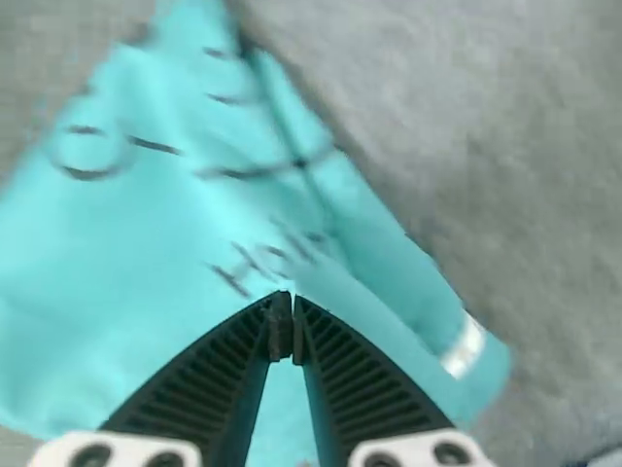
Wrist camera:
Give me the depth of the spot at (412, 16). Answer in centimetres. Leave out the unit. 14.3
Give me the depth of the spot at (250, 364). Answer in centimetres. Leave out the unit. 10.0
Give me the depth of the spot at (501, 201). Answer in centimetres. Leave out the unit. 16.7
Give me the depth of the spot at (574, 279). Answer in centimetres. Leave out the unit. 18.0
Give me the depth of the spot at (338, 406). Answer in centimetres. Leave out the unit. 8.8
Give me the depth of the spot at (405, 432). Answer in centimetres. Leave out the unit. 8.1
